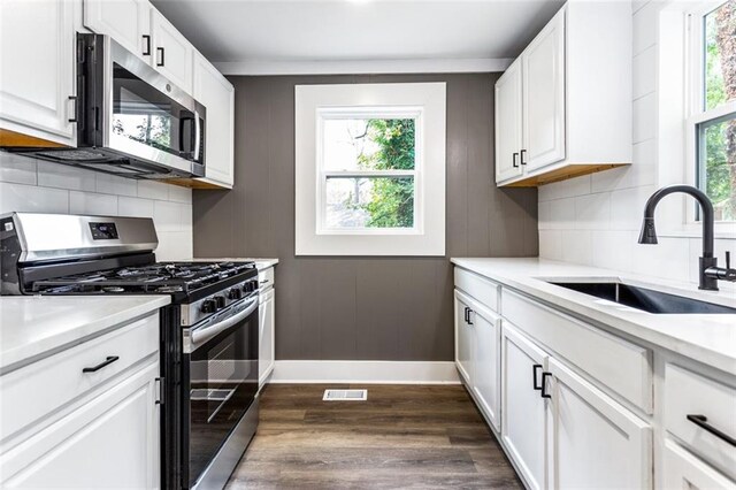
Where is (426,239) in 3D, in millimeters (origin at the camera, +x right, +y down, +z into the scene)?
(425, -38, 2977)

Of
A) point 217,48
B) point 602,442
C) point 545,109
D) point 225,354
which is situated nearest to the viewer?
point 602,442

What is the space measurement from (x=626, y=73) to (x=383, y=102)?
1.52 m

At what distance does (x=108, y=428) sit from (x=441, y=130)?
2595 millimetres

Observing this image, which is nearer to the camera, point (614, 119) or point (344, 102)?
point (614, 119)

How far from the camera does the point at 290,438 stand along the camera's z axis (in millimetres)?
2166

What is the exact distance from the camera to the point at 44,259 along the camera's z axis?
1513 millimetres

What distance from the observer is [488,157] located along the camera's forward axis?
2.98 meters

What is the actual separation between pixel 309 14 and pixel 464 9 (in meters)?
0.87

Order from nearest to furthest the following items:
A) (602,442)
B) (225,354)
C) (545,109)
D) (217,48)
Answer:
(602,442), (225,354), (545,109), (217,48)

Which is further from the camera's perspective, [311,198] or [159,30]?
[311,198]

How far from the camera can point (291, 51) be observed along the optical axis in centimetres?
277

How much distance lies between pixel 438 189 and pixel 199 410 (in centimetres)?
213

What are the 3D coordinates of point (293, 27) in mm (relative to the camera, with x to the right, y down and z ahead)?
(-446, -1310, 2445)

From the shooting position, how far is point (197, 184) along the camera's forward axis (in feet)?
9.09

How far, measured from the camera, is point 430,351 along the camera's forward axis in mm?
2988

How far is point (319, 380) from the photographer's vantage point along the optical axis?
2.98 metres

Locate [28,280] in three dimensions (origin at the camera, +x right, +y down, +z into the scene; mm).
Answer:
(-1184, 122, 1417)

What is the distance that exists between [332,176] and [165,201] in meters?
1.16

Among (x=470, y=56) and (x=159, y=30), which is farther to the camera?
(x=470, y=56)

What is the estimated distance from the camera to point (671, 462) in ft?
2.78

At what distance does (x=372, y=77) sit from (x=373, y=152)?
0.53m

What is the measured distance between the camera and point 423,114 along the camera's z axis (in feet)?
9.71
